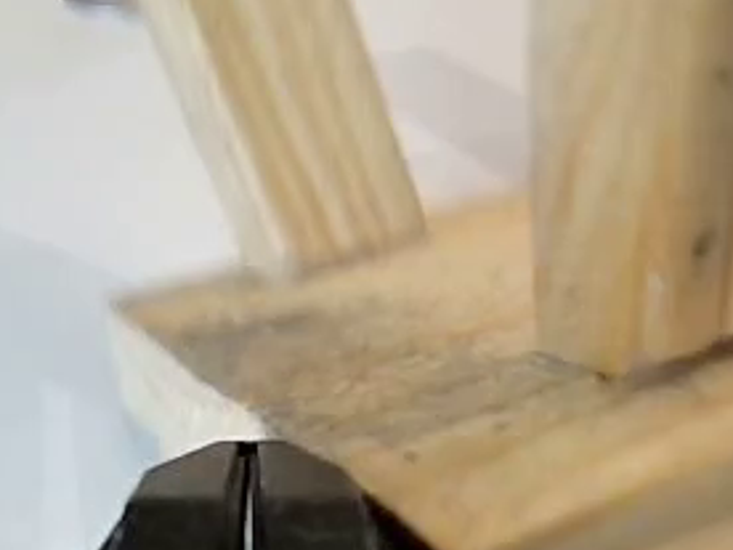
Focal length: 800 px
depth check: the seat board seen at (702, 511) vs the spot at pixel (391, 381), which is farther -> spot at pixel (391, 381)
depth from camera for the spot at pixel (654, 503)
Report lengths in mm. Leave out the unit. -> 92
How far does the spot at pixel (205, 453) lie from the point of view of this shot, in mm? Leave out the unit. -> 88
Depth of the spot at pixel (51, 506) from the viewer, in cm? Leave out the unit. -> 15.8
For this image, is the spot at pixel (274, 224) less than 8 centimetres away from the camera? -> No
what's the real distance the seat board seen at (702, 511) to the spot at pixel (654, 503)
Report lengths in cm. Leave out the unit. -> 0.7
